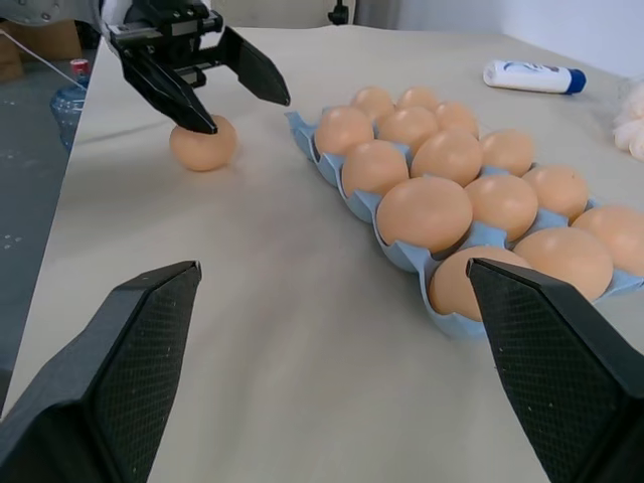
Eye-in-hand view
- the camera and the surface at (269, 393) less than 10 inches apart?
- yes
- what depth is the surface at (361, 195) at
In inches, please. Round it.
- 9 inches
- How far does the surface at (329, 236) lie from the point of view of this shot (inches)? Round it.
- 10 inches
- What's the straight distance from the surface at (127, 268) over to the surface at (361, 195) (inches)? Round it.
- 6 inches
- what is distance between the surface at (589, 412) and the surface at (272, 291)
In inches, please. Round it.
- 7 inches
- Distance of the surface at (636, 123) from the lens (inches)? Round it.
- 17 inches
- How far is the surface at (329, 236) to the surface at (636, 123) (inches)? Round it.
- 15 inches
